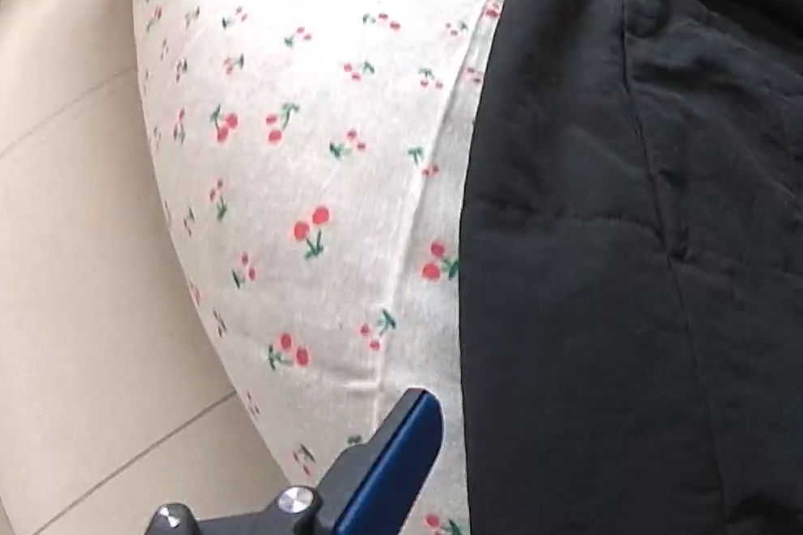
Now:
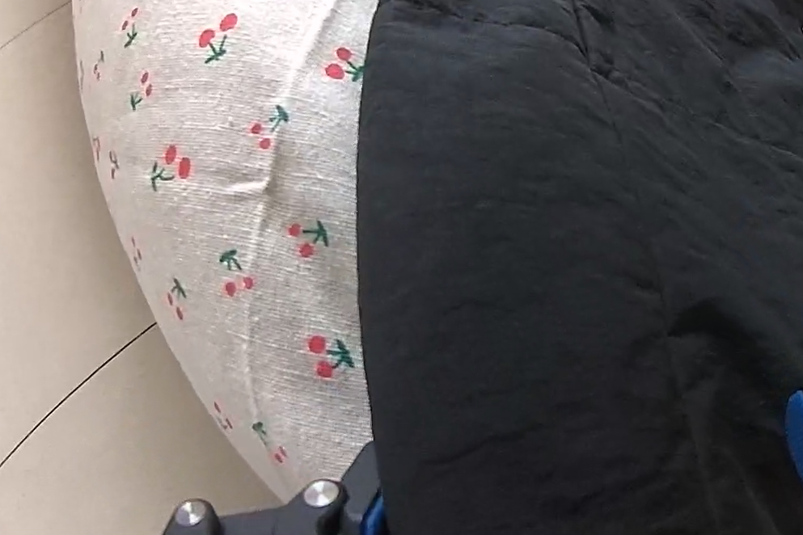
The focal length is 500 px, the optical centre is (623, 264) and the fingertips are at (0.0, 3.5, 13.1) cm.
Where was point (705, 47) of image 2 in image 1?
[774, 181]
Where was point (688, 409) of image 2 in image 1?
out of view
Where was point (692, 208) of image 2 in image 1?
[755, 396]
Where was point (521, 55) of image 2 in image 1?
[602, 265]
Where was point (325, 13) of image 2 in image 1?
[414, 205]
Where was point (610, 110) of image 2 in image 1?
[684, 309]
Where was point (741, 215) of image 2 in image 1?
[800, 378]
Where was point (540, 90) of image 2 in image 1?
[621, 308]
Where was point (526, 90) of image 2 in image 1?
[608, 312]
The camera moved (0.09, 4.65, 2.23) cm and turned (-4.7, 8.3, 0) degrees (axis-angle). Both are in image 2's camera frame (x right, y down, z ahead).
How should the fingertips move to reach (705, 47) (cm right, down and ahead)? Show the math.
Same point in image 1: (774, 181)
Lens distortion: too large to triangulate
Depth ≈ 23.0 cm
Right of the camera ≈ 4.1 cm
Down from the camera ≈ -10.8 cm
From the fingertips = (right, down, depth) - fingertips = (4.1, -10.8, 23.0) - (0.0, 3.5, 13.1) = (4.1, -14.3, 9.9) cm
Would closing now pinch that exact spot? no
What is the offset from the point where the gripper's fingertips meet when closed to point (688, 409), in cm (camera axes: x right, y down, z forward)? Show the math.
Same point in image 1: out of view, so can't triangulate
Depth ≈ 12.3 cm
Right of the camera ≈ 1.7 cm
Down from the camera ≈ 3.7 cm
From the fingertips = (right, down, depth) - fingertips = (1.7, 3.7, 12.3) - (0.0, 3.5, 13.1) = (1.7, 0.2, -0.8) cm
Would closing now pinch that exact spot? yes
